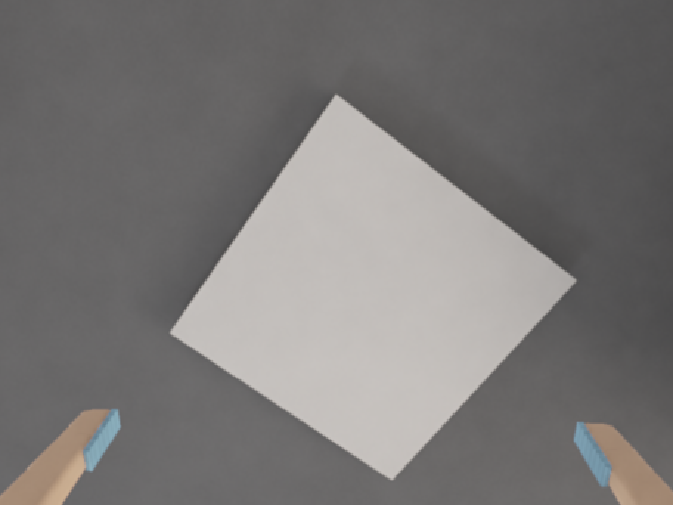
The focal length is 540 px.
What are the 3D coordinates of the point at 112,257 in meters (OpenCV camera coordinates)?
(-0.067, 0.002, 0.160)

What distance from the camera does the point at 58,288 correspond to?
0.16m

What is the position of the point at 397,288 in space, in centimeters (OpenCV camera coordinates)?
(1.7, 1.0, 15.2)

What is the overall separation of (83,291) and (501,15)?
5.57 inches

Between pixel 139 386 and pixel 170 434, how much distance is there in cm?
2.0

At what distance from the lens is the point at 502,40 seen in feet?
0.47

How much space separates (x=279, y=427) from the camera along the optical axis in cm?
17.3

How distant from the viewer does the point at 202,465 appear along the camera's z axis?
0.582ft

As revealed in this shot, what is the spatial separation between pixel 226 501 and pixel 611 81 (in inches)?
6.84

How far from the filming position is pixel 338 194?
0.15 meters

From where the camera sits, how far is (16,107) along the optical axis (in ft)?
0.49

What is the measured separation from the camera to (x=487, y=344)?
15.5 cm

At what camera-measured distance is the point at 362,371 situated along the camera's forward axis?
159mm
